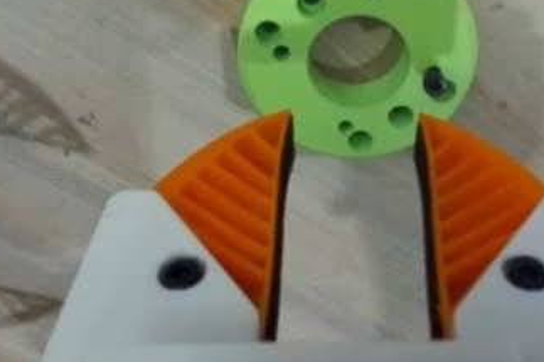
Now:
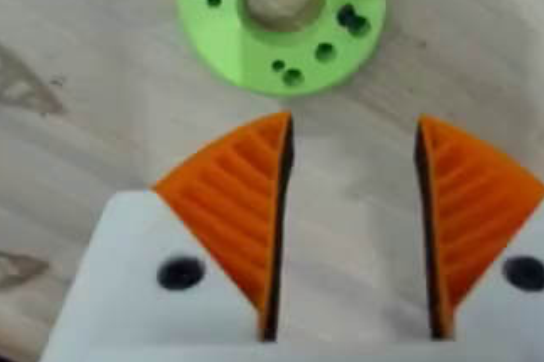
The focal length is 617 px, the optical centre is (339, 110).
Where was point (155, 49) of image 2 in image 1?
[201, 91]
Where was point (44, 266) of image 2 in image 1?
[55, 304]
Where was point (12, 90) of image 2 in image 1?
[33, 125]
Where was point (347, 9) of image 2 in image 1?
[432, 69]
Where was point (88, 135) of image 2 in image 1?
[115, 176]
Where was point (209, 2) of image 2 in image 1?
[276, 53]
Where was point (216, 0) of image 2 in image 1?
[284, 52]
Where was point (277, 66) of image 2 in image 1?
[343, 127]
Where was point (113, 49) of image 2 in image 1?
[153, 89]
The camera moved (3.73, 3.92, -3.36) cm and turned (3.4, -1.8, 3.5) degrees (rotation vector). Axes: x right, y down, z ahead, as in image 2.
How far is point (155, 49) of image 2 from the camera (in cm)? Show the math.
Match in image 1: (201, 91)
Lens distortion: small
With the camera's turn undone = (201, 91) rotated by (-3.4, 1.8, -3.5) degrees = (221, 135)
Shift in y = 135 − 49 = 86 px
Pixels from centre = 135 − 110 = 25 px
Depth = (focal length × move down − pixels from centre × move ahead) / shift = (617 × 3.92 − 25 × (-3.36)) / 86 = (2418.64 − (-84)) / 86 = 2502.64 / 86 = 29.1 cm
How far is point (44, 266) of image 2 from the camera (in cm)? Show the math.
Match in image 1: (55, 304)
Lens distortion: small
With the camera's turn undone = (55, 304) rotated by (-3.4, 1.8, -3.5) degrees = (86, 359)
Shift in y = 359 − 266 = 93 px
Pixels from centre = 359 − 110 = 249 px
Depth = (focal length × move down − pixels from centre × move ahead) / shift = (617 × 3.92 − 249 × (-3.36)) / 93 = (2418.64 − (-836.64)) / 93 = 3255.28 / 93 = 35.0 cm
